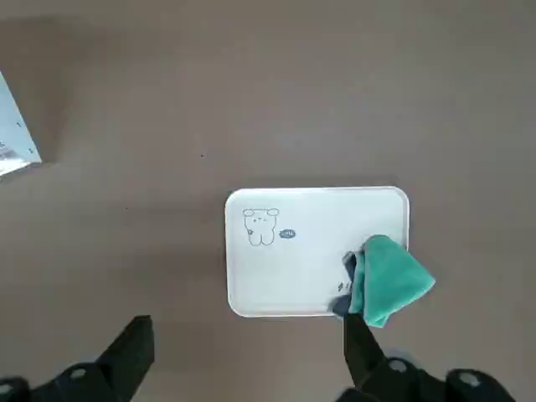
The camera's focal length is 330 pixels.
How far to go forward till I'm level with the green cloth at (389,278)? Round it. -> about 14 in
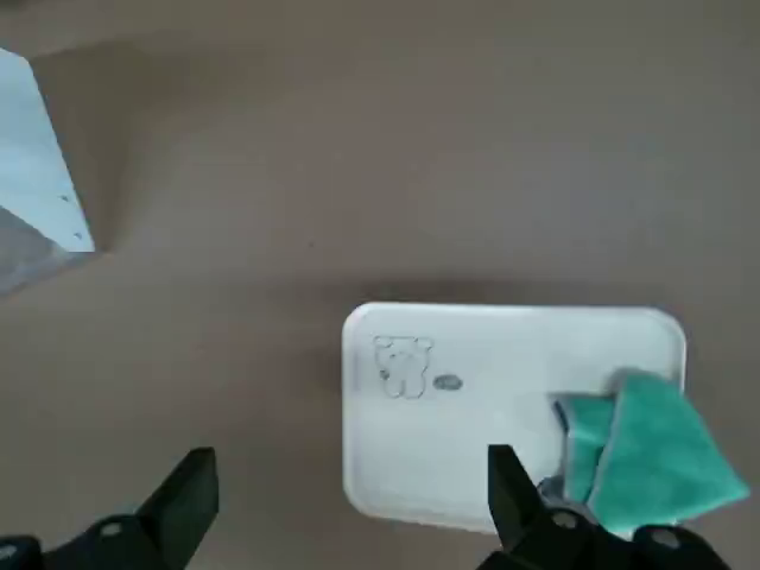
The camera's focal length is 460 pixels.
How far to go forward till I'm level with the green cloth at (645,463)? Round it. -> about 8 in
